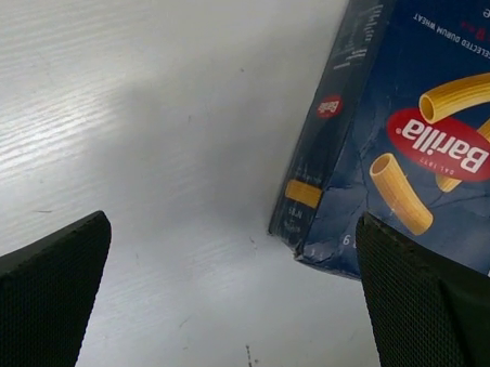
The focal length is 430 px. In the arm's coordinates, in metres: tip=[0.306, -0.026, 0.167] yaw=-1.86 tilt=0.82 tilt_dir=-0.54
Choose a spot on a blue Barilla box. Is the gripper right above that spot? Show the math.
Blue Barilla box: at (436, 95)
Where the gripper would land: (184, 173)
Offset right in the picture ≈ 0.148 m
Offset up in the picture ≈ 0.052 m
Picture right, in the arm's axes = (cos(yaw), sin(yaw)) = (cos(-1.86), sin(-1.86)) = (-0.285, -0.958)
Picture up, in the arm's axes = (-sin(yaw), cos(yaw)) = (0.958, -0.285)
Move = offset right · picture right + offset up · picture up = 0.148 · (-0.285, -0.958) + 0.052 · (0.958, -0.285) = (0.008, -0.157) m
Target = tip + move = (0.306, -0.026) + (0.008, -0.157) = (0.314, -0.183) m
Distance to move = √(0.008² + (-0.157)²) = 0.157 m
Lined up (within 0.02 m)? 0.157 ≥ 0.02, so no
